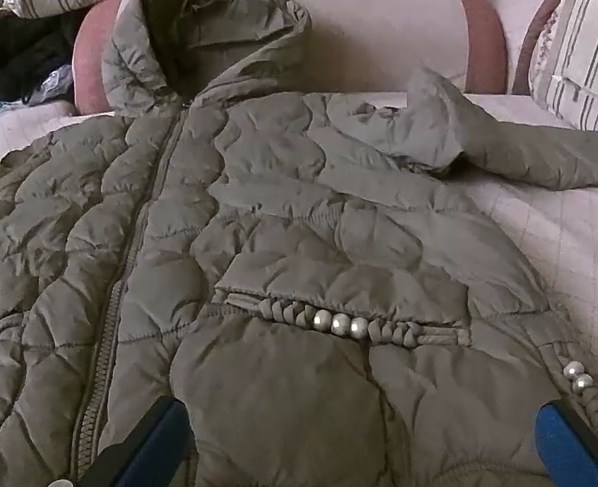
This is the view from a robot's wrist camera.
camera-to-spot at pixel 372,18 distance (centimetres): 66
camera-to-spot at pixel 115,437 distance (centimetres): 16
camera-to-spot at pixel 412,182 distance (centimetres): 34
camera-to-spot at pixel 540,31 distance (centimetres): 66
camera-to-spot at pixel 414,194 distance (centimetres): 32
